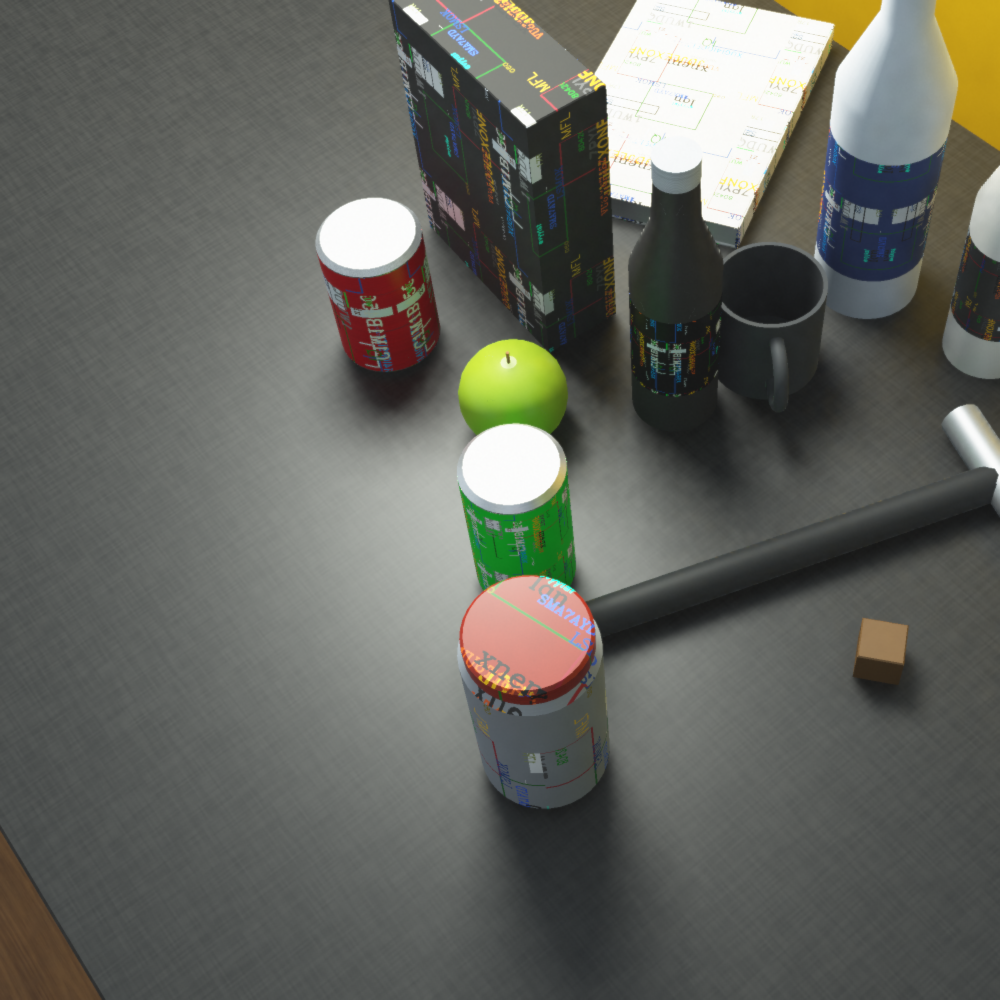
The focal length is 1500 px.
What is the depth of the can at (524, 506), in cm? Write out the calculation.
True size ≈ 6.4 cm
Endpoints: (464, 512), (570, 502)
Size in pixels = √((570 − 464)² + (512 − 502)²) = 106 px
Depth = focal length × true size / size in pixels = 1500 × 6.4 / 106 = 90.6 cm
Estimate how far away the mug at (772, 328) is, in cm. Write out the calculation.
True size ≈ 11.1 cm
Endpoints: (769, 403), (776, 242)
Size in pixels = √((776 − 769)² + (403 − 242)²) = 161 px
Depth = focal length × true size / size in pixels = 1500 × 11.1 / 161 = 103.4 cm
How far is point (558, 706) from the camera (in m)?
0.79
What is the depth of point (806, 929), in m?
0.84
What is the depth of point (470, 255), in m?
1.13
